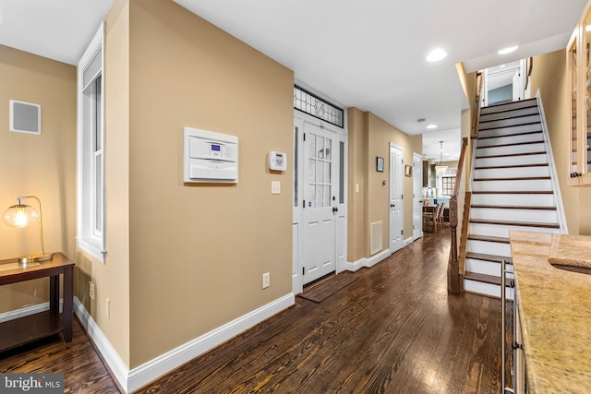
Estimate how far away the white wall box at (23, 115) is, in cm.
222.9
